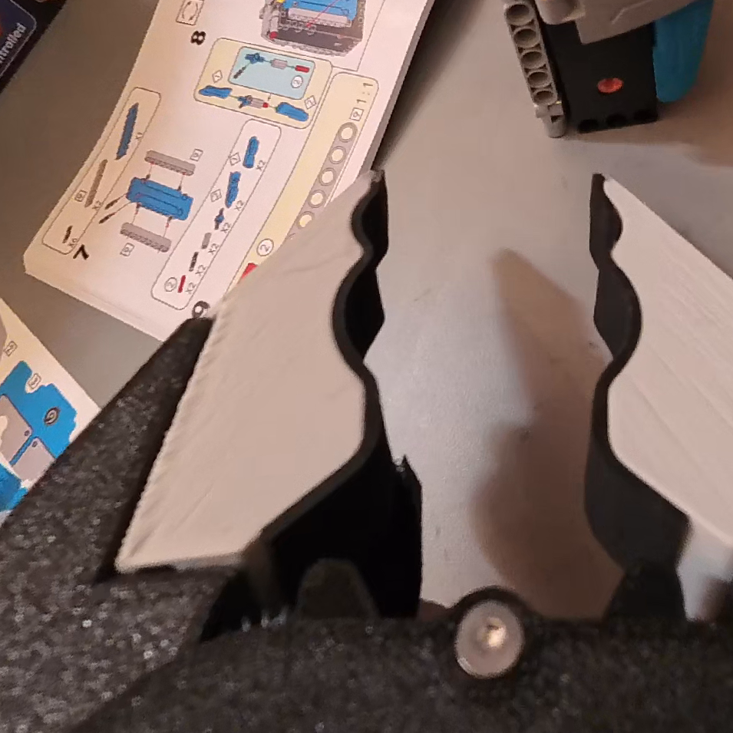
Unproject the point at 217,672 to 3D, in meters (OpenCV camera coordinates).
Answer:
(-0.011, 0.023, 0.059)

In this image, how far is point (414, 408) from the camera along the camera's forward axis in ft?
0.58

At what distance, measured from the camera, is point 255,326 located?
0.10 metres

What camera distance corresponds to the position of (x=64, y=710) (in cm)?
6.4

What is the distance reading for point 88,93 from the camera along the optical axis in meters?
0.28

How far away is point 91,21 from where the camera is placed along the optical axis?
0.30 metres

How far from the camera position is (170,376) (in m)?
0.09

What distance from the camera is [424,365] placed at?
0.580 ft

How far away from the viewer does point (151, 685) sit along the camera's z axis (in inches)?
2.35

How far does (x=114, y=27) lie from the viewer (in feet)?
0.95

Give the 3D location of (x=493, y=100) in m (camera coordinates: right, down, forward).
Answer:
(0.041, -0.087, 0.185)
